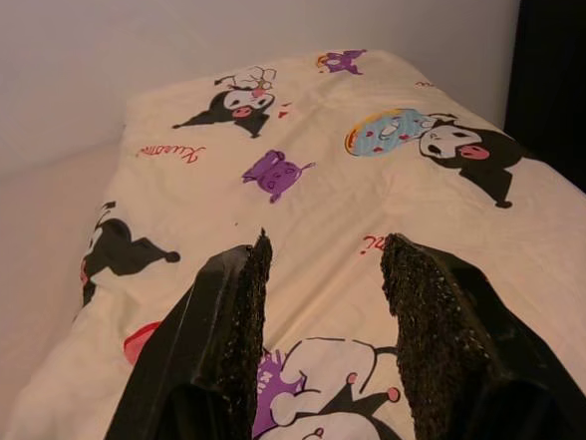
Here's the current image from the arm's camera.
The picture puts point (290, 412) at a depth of 333 millimetres.
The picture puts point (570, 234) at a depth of 423 millimetres.
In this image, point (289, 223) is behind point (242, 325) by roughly 450 millimetres.
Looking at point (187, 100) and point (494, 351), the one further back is point (187, 100).
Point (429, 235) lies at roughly 457 millimetres from the camera.
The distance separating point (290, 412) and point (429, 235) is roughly 243 millimetres.
